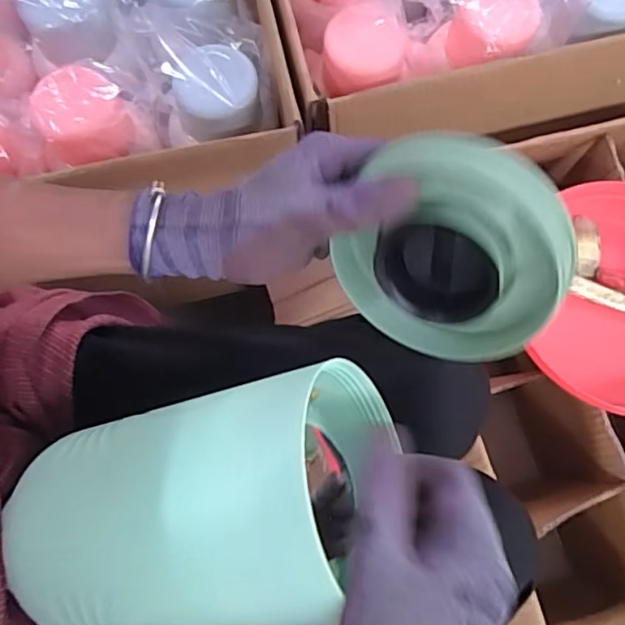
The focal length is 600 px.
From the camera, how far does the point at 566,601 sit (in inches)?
27.40

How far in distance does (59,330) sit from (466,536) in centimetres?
31.9

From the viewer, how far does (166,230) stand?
321 mm

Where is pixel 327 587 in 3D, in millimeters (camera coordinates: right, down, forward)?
(6, 117, 256)

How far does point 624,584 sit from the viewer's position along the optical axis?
0.612 m

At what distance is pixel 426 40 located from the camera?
0.701m

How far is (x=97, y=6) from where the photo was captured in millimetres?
636

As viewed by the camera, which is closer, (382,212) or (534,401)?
(382,212)

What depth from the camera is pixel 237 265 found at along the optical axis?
333 millimetres

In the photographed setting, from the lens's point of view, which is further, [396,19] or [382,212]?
[396,19]

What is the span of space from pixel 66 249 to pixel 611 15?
0.599 metres

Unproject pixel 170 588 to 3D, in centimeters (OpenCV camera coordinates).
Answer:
(-6.6, 12.9, 28.1)

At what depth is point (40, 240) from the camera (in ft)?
1.100

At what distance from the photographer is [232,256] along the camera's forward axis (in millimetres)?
326

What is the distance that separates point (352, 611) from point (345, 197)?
18.7 centimetres

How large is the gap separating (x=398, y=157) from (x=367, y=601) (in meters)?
0.202

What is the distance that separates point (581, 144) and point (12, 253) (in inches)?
22.83

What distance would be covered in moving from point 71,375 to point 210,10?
16.34 inches

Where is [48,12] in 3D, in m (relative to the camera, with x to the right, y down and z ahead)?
(-0.263, -0.299, 0.598)

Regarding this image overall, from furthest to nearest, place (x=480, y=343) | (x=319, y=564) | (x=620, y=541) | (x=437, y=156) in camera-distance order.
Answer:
(x=620, y=541) → (x=480, y=343) → (x=437, y=156) → (x=319, y=564)

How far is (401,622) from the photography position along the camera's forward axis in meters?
0.239

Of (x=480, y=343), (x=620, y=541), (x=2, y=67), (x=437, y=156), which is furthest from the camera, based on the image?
(x=2, y=67)

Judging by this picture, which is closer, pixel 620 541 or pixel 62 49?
pixel 620 541
